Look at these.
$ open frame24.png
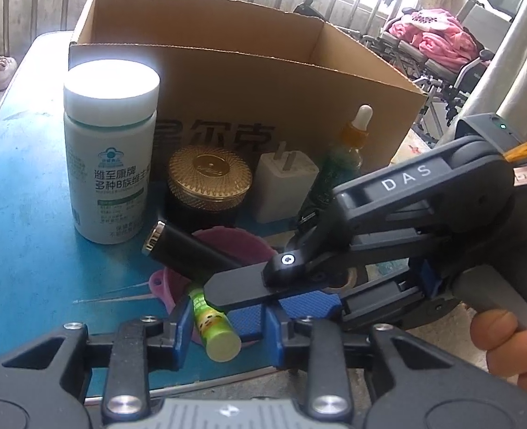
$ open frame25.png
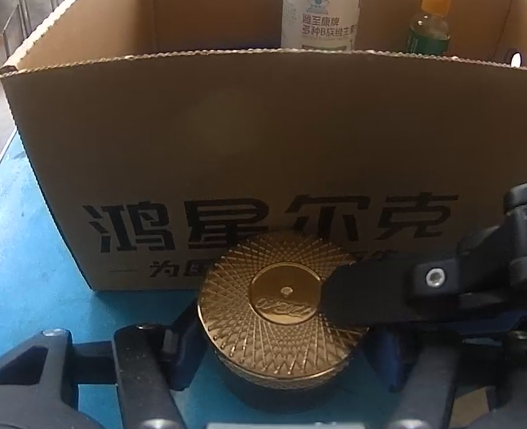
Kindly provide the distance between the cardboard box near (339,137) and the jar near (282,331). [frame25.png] I get 6.2 cm.
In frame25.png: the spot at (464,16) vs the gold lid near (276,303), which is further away The spot at (464,16) is further.
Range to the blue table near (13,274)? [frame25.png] 18.7 cm from the camera.
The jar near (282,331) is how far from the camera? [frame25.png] Roughly 12.2 cm.
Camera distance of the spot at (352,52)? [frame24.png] Its depth is about 38.6 cm.
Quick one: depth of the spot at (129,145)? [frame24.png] That's 16.6 cm.
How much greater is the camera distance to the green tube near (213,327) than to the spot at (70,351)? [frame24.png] Estimated 7.1 cm.
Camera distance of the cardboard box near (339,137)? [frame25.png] Somewhere near 13.0 cm.
